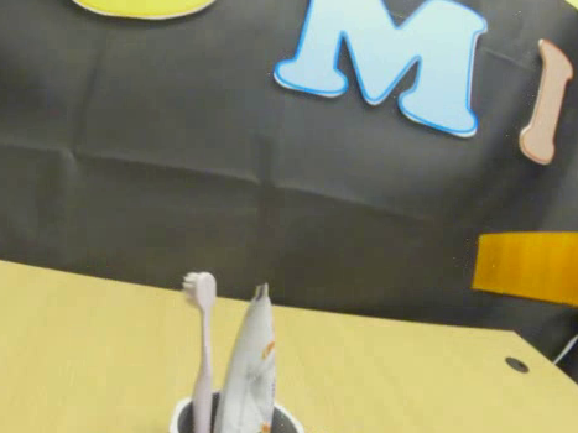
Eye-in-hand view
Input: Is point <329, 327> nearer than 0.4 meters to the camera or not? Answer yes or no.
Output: No.
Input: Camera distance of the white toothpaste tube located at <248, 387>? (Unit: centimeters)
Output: Roughly 18.9 centimeters.
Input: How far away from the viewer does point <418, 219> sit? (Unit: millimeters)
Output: Roughly 698 millimeters.
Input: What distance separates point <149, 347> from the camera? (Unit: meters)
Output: Roughly 0.417 meters.
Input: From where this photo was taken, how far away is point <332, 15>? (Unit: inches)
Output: Roughly 23.4 inches.
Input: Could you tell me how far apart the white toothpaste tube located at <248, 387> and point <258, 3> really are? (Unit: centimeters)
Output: Roughly 64.9 centimeters.
